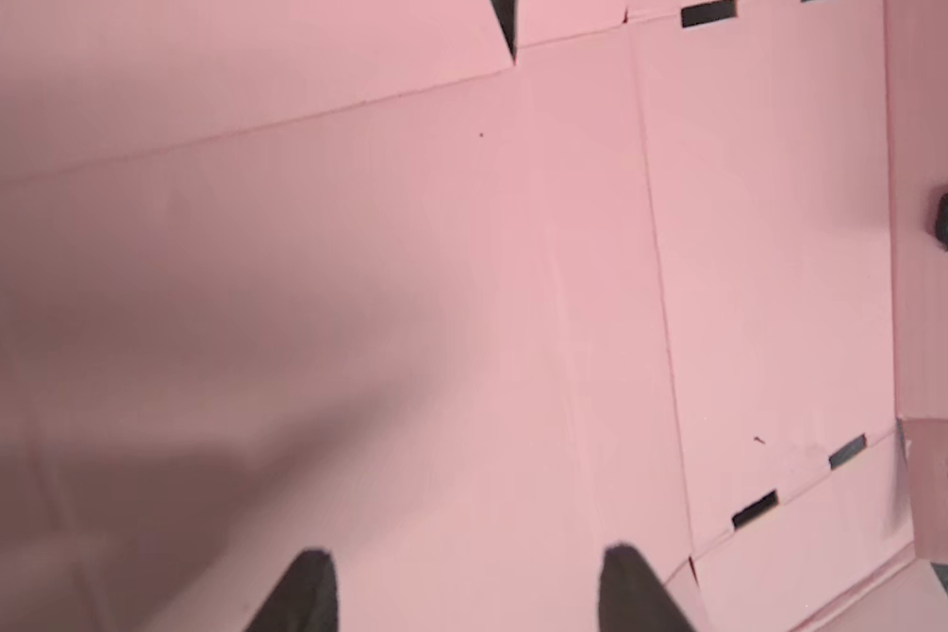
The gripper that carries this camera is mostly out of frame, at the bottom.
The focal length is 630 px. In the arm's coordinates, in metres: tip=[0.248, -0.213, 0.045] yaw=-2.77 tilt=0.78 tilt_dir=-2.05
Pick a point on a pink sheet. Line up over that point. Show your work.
Pink sheet: at (417, 235)
Going straight down, the gripper lands at: (354, 517)
Gap right in the image: about 0.011 m
Gap up in the image: about 0.049 m
Image right, in the arm's axes = (cos(yaw), sin(yaw)) = (cos(-2.77), sin(-2.77)) = (-0.932, -0.363)
Image up, in the arm's axes = (-sin(yaw), cos(yaw)) = (0.363, -0.932)
Move = gap right * image right + gap up * image up = 0.011 * (-0.932, -0.363) + 0.049 * (0.363, -0.932) = (0.008, -0.050) m
New position = tip + move = (0.248, -0.213) + (0.008, -0.050) = (0.256, -0.263) m
Length of the move = sqrt(0.008^2 + (-0.050)^2) = 0.051 m
Already lined up (within 0.02 m)? 0.051 >= 0.02, so no
